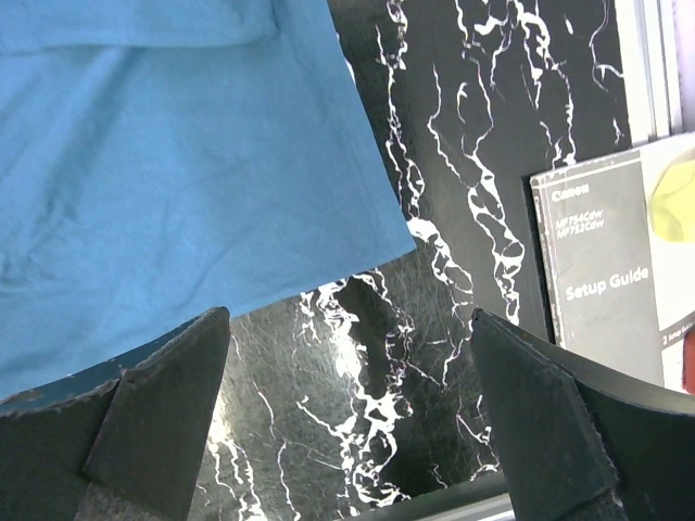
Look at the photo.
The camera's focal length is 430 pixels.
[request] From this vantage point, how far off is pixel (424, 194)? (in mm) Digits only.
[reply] 323
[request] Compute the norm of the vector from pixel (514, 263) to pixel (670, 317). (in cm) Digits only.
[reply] 14.6
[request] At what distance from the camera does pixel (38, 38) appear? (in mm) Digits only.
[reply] 271
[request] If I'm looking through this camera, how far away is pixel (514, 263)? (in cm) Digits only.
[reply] 34.0
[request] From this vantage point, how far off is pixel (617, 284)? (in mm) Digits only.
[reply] 338
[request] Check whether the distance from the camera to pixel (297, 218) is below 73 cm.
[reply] Yes.
